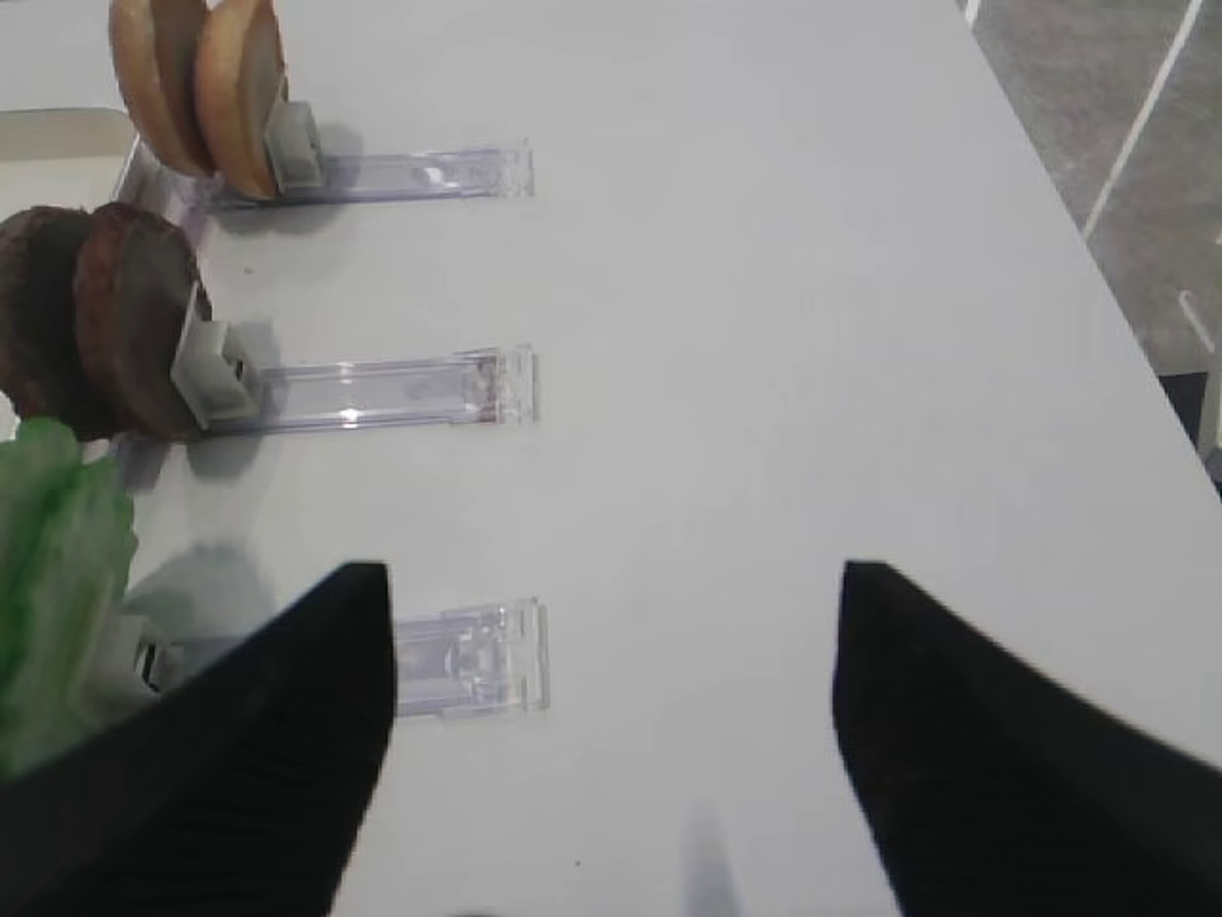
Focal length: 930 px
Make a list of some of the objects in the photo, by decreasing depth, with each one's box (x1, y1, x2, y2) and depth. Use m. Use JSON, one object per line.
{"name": "clear plastic rail", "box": [210, 143, 535, 210], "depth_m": 0.496}
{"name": "toy bun slice", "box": [195, 0, 284, 199], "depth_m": 0.414}
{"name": "clear plastic rail", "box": [208, 346, 535, 436], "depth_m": 0.412}
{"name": "toy bun slice", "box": [109, 0, 216, 176], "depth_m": 0.401}
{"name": "toy bun slice", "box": [74, 203, 200, 441], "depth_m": 0.342}
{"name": "clear plastic rail", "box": [174, 598, 550, 718], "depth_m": 0.337}
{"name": "toy bun slice", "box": [0, 206, 120, 441], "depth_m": 0.336}
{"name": "green toy lettuce", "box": [0, 418, 137, 779], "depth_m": 0.280}

